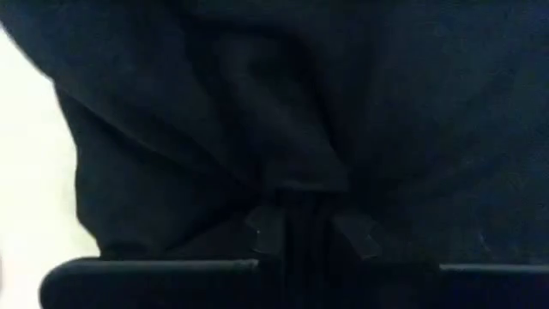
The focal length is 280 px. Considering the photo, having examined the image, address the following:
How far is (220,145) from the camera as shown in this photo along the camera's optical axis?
94 mm

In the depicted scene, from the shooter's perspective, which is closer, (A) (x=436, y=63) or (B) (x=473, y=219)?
(A) (x=436, y=63)

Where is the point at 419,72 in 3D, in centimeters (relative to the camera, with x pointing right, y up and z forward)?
(4.5, 2.7, 8.8)

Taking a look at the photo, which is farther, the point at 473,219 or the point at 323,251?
the point at 473,219

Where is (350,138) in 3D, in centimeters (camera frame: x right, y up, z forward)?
(2.5, 0.6, 9.5)

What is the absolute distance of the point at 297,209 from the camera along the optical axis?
0.091 metres

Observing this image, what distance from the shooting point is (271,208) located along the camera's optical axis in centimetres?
8.5

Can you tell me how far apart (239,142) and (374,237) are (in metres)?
0.052

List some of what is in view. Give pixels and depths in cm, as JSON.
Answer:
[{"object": "black cloth", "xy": [296, 185], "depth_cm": 9.3}]

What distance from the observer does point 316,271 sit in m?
0.091

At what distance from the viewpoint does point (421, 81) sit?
0.089 metres

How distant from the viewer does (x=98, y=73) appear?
0.086 m

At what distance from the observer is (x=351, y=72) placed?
88 mm

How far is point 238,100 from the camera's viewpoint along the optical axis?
91 millimetres

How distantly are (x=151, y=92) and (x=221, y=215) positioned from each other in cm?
4.7

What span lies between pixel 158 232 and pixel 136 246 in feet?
0.034

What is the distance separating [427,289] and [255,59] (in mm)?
76
